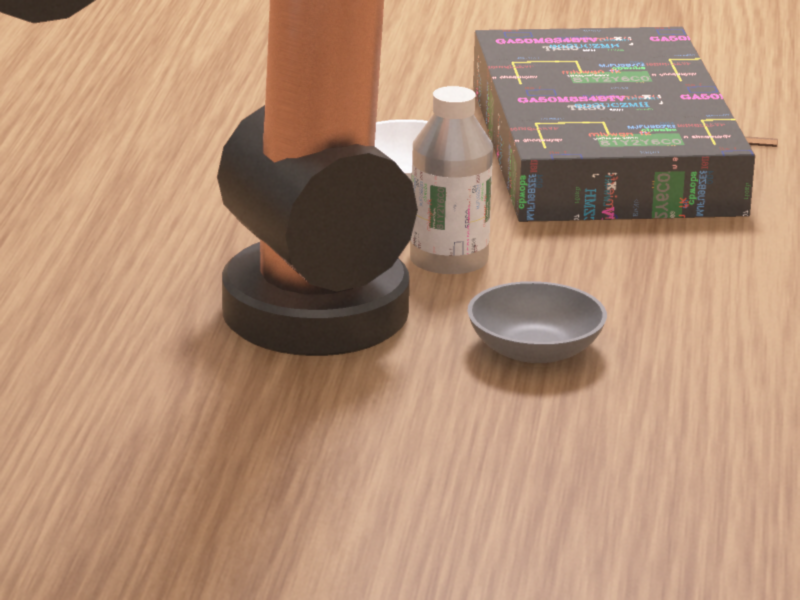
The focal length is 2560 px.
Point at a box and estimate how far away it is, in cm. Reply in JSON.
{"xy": [610, 125], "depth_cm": 197.6}
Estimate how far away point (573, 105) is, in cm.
201.1
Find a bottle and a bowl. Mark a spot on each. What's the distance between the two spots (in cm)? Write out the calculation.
Bottle: pixel (452, 187), depth ~ 182.3 cm
Bowl: pixel (536, 320), depth ~ 177.6 cm
Offset across the image ~ 11.0 cm
Depth offset = 182.3 - 177.6 = 4.7 cm
Straight-line distance = sqrt(offset across the image**2 + depth offset**2) = sqrt(11.0**2 + 4.7**2) = 12.0 cm
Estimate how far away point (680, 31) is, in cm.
216.5
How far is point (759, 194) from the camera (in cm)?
199.2
